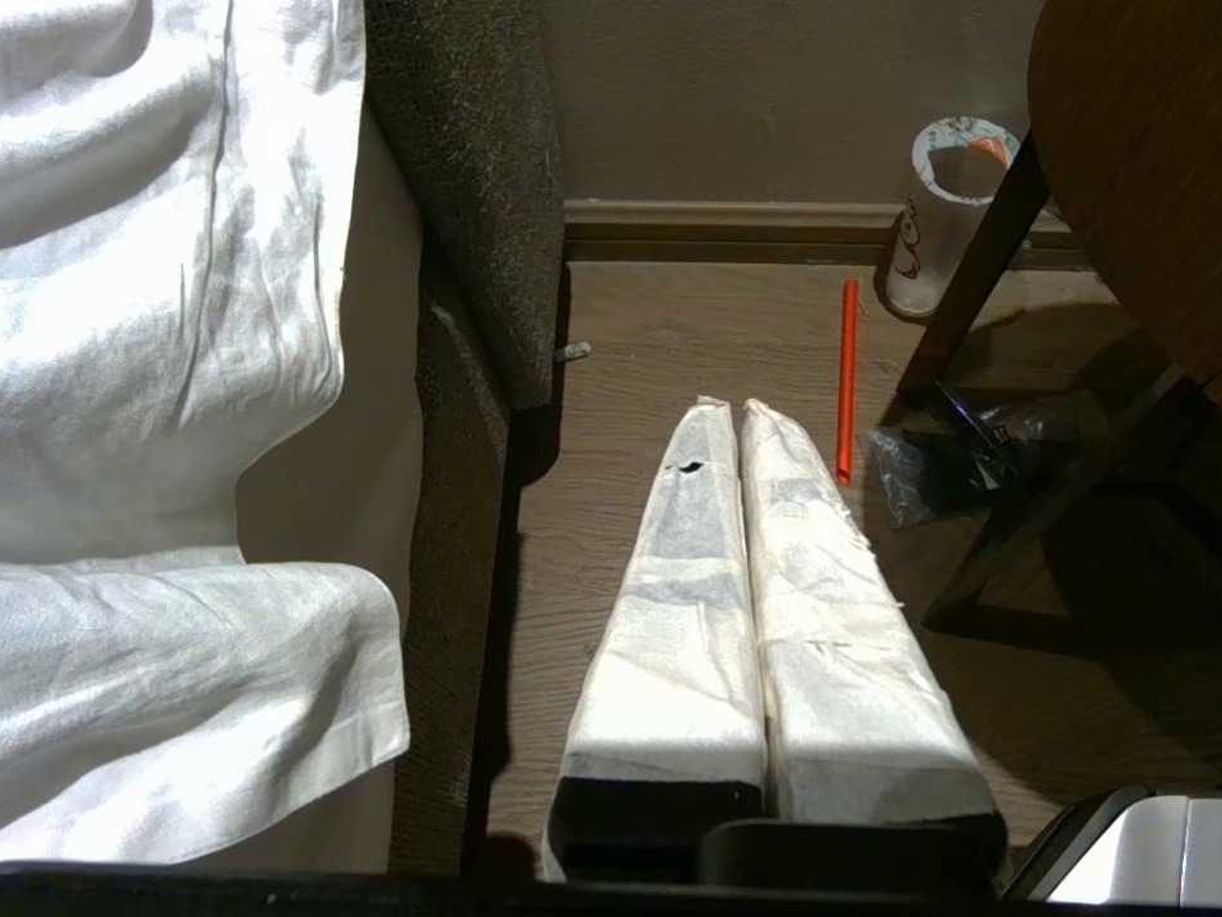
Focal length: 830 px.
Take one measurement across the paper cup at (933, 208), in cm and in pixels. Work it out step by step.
Real size ~ 20.0 cm
Opposite edges: (884, 304), (979, 119)
Size in pixels = sqrt((979 - 884)**2 + (304 - 119)**2) = 208 px
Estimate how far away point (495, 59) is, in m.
0.46
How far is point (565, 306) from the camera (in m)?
0.87
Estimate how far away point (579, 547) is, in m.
0.76
